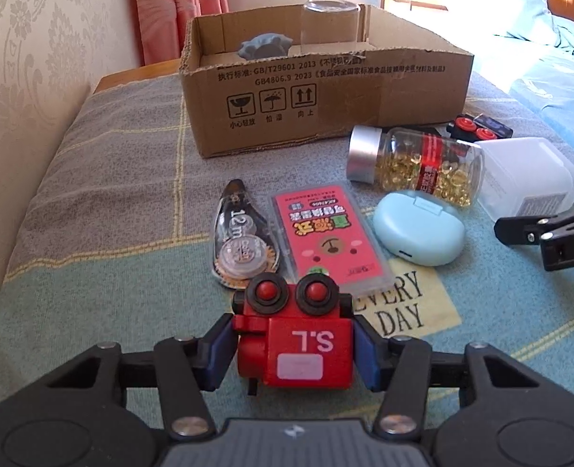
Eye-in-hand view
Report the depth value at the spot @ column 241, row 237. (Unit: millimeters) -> The depth is 203 millimeters.
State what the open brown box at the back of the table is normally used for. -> It is normally used for storing or shipping goods.
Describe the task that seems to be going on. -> A gripper seems to be picking up or putting down a small red object on a cloth-covered table.
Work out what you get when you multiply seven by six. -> Seven multiplied by six is forty-two.
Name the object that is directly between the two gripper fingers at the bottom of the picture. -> A red toy-like object with black parts
